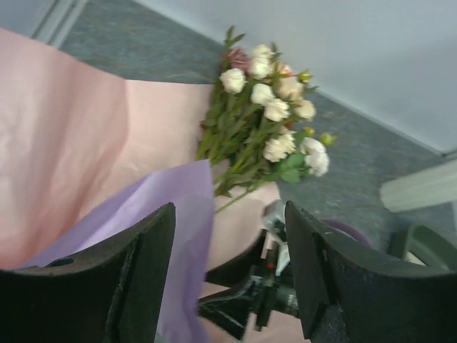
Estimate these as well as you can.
How far do the arm's fingertips sit from the lilac paper @ (148, 196) (inches)?
The gap between the jaw tips and the lilac paper @ (148, 196) is about 11.8 inches.
Is the pink paper @ (84, 131) left or right of the robot hand?
To reach the pink paper @ (84, 131), the hand has to go left.
How much reach is still needed along the approach axis to get level with the pink paper @ (84, 131) (inches)?
To be level with the pink paper @ (84, 131), the gripper must still advance 10.4 inches.
